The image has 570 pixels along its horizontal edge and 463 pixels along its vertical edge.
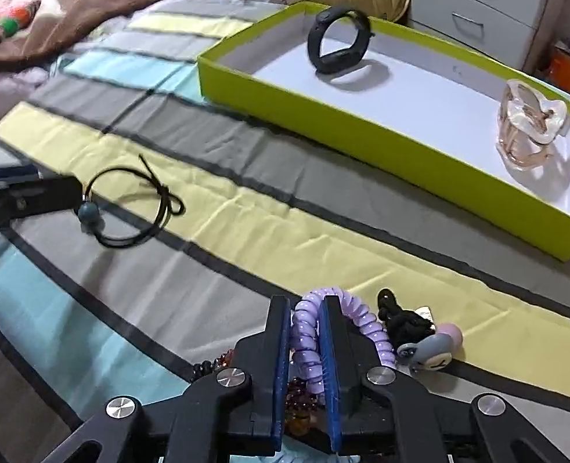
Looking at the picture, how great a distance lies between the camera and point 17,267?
0.167m

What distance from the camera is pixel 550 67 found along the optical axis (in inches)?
30.82

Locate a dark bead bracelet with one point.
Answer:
(298,394)

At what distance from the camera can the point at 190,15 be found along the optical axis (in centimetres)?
35.7

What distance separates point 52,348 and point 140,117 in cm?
17.2

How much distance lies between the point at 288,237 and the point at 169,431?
0.125 m

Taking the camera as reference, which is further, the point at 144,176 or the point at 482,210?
the point at 144,176

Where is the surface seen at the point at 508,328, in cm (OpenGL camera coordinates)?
(10.9, -4.9, -14.6)

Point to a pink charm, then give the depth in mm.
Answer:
(423, 339), 128 mm

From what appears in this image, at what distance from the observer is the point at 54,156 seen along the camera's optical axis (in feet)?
0.720

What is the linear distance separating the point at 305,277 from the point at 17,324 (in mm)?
158

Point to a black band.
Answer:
(339, 40)

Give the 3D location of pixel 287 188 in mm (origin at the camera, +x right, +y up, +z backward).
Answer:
(1, 24, -198)

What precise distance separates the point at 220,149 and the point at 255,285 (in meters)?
0.096

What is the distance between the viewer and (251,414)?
70mm

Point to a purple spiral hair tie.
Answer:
(307, 345)

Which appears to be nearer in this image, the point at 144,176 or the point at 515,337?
the point at 515,337

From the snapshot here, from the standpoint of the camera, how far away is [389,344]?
0.422 ft

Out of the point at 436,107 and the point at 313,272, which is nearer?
the point at 313,272

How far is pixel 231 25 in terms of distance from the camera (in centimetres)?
32.9

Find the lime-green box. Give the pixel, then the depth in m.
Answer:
[397, 145], 0.181 m

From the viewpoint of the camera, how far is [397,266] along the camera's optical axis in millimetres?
169
